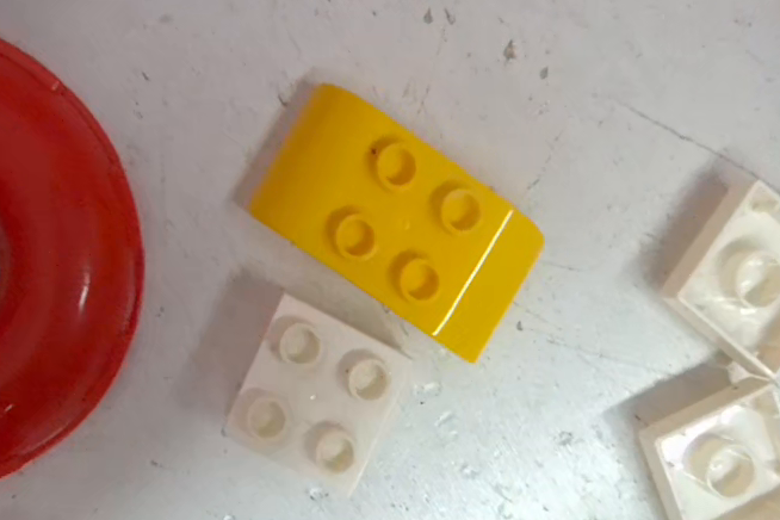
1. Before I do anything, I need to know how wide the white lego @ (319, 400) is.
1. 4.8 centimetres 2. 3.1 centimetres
2.
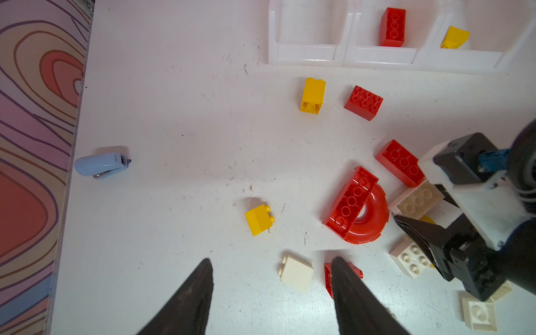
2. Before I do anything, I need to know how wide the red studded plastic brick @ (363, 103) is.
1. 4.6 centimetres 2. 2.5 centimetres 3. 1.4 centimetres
1.
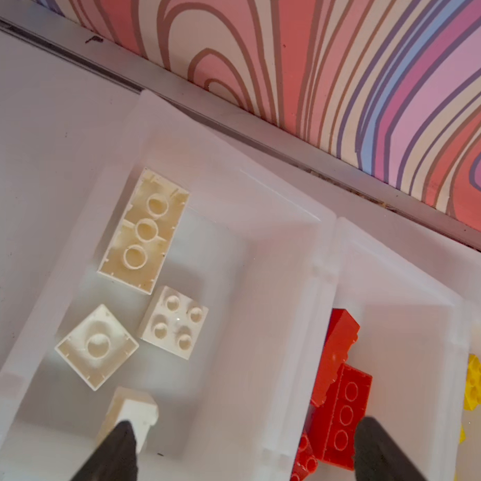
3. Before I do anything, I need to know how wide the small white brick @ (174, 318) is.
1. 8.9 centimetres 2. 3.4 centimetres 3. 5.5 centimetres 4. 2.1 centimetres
2.
